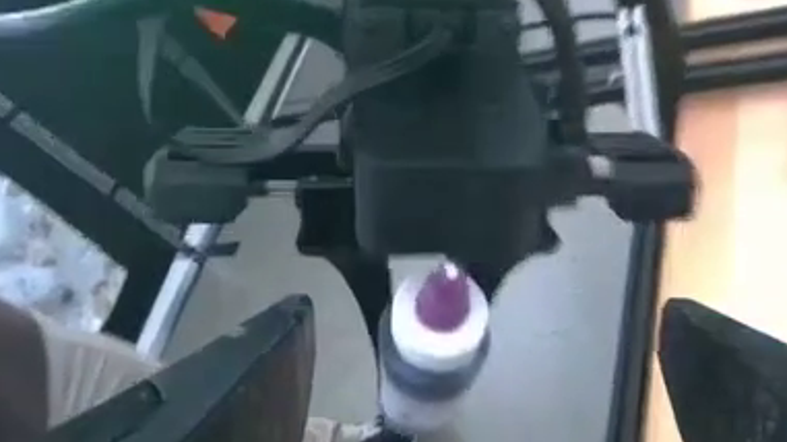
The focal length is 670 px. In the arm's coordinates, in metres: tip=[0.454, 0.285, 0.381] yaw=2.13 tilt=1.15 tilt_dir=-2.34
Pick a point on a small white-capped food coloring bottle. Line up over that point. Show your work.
Small white-capped food coloring bottle: pixel (434, 352)
Going straight down, the gripper lands: below the image
Gap right in the image ≈ -0.045 m
Gap up in the image ≈ 0.046 m
Image right, in the arm's axes = (cos(yaw), sin(yaw)) = (cos(2.13), sin(2.13)) = (-0.531, 0.848)
Image up, in the arm's axes = (-sin(yaw), cos(yaw)) = (-0.848, -0.531)
Move = gap right × image right + gap up × image up = -0.045 × (-0.531, 0.848) + 0.046 × (-0.848, -0.531) = (-0.015, -0.063) m
Target = tip + move = (0.454, 0.285) + (-0.015, -0.063) = (0.439, 0.222) m
Length of the move = √((-0.015)² + (-0.063)²) = 0.065 m
Already lined up (within 0.02 m)? 0.065 ≥ 0.02, so no
